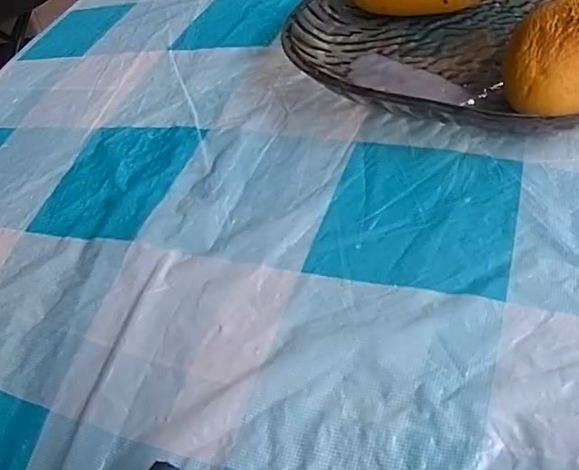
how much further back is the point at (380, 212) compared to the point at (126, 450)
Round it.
Roughly 3 centimetres.
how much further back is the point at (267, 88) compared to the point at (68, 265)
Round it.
Roughly 4 centimetres.
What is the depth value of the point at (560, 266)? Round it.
Estimated at 13 centimetres.
